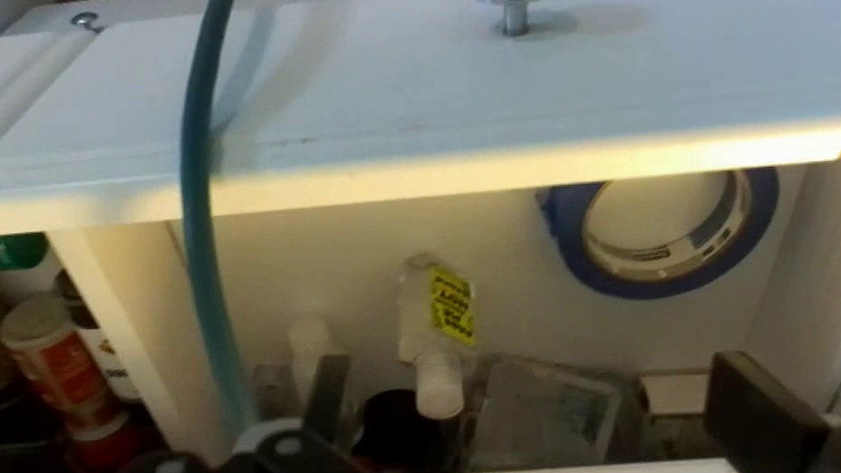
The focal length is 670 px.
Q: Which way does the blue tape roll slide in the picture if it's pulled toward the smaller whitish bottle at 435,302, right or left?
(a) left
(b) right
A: (a)
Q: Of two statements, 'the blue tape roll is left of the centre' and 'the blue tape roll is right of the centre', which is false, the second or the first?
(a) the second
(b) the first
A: (b)
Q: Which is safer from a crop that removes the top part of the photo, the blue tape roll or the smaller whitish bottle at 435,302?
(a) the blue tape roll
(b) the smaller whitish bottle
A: (b)
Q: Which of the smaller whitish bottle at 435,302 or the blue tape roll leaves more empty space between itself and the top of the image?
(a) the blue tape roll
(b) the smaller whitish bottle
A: (b)
